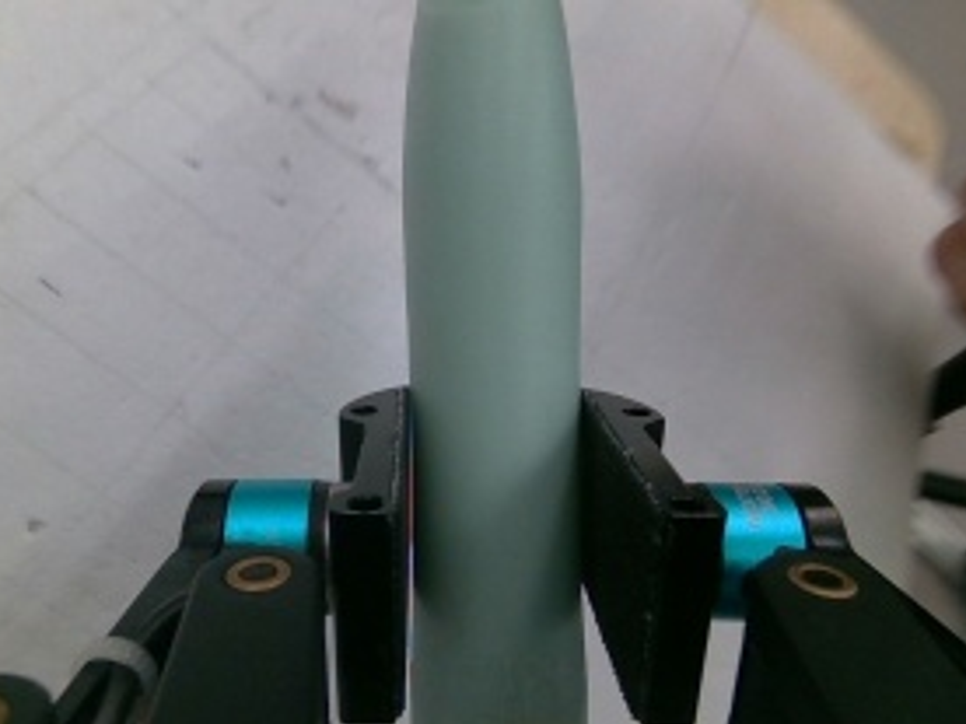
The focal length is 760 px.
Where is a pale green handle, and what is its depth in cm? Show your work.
Location: (488, 124)
Opposite edges: (416, 383), (580, 382)
Apparent size = √((580 − 416)² + (383 − 382)²) = 164 px
True size ≈ 2.0 cm
Distance from the camera = focal length × true size ÷ apparent size = 760 × 2.0 ÷ 164 = 9.3 cm
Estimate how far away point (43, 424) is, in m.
0.134
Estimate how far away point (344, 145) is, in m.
0.184
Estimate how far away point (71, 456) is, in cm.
13.4
